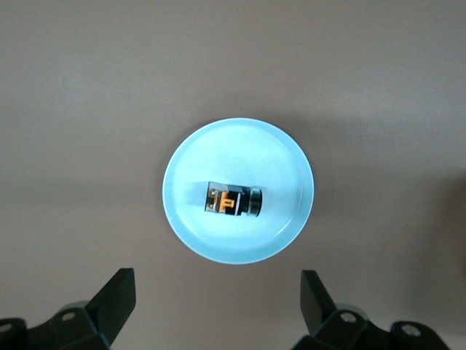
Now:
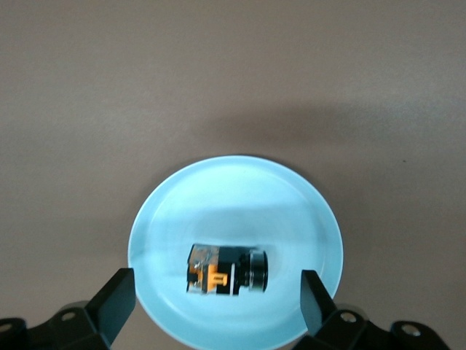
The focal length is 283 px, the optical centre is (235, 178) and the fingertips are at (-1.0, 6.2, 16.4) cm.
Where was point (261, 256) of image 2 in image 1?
[258, 192]
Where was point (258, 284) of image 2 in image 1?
[254, 210]
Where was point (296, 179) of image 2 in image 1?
[287, 140]
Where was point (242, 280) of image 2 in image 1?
[244, 206]
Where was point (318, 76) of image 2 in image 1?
[308, 69]
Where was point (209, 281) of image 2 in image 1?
[221, 203]
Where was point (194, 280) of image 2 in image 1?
[211, 203]
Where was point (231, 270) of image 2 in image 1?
[237, 197]
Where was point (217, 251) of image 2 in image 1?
[226, 187]
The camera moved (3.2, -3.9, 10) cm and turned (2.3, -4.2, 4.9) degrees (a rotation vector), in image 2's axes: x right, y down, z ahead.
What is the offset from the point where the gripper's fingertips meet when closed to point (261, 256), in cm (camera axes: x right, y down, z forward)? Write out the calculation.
In image 1: (258, 192)
Lens distortion: small
With the camera's turn undone = (258, 192) rotated by (-2.3, 4.2, -4.9) degrees = (281, 201)
Parallax in y = 201 - 256 = -55 px
Pixels from centre = 201 - 178 = 23 px
Depth = (focal length · move down - pixels from centre · move ahead) / parallax = (283 · (-3.9) - 23 · 10) / (-55) = (-1103.7 - 230) / (-55) = -1333.7 / (-55) = 24.2 cm
Right of the camera = (x - centre x) · depth / focal length = (261 - 235) · 24.2 / 283 = 2.2 cm
Down from the camera = (y - centre y) · depth / focal length = (256 - 178) · 24.2 / 283 = 6.7 cm
From the fingertips = (right, down, depth) - fingertips = (2.2, 6.7, 24.2) - (-1.0, 6.2, 16.4) = (3.2, 0.5, 7.8) cm
Is that point where the fingertips would close? no
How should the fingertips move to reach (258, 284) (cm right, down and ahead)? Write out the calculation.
In image 1: (254, 210)
Lens distortion: small
With the camera's turn undone = (254, 210) rotated by (-2.3, 4.2, -4.9) degrees = (278, 219)
Parallax in y = 219 - 284 = -65 px
Pixels from centre = 219 - 178 = 41 px
Depth = (focal length · move down - pixels from centre · move ahead) / parallax = (283 · (-3.9) - 41 · 10) / (-65) = (-1103.7 - 410) / (-65) = -1513.7 / (-65) = 23.3 cm
Right of the camera = (x - centre x) · depth / focal length = (258 - 235) · 23.3 / 283 = 1.9 cm
Down from the camera = (y - centre y) · depth / focal length = (284 - 178) · 23.3 / 283 = 8.7 cm
From the fingertips = (right, down, depth) - fingertips = (1.9, 8.7, 23.3) - (-1.0, 6.2, 16.4) = (2.9, 2.5, 6.9) cm
Is that point where the fingertips would close? no
